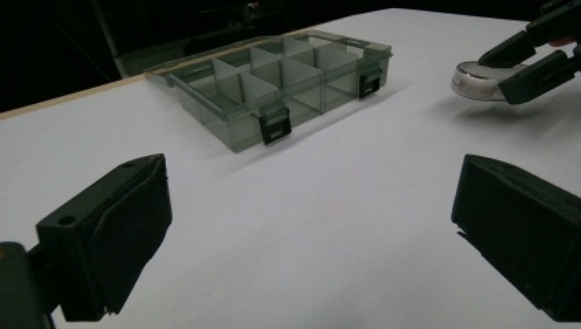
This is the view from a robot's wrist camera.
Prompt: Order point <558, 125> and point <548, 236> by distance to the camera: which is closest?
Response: point <548, 236>

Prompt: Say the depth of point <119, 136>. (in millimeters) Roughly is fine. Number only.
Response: 288

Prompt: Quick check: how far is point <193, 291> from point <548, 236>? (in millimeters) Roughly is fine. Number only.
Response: 144

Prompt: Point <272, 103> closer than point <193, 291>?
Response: No.

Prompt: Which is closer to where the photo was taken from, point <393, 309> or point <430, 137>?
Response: point <393, 309>

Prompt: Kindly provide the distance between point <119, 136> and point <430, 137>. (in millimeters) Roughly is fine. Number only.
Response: 286

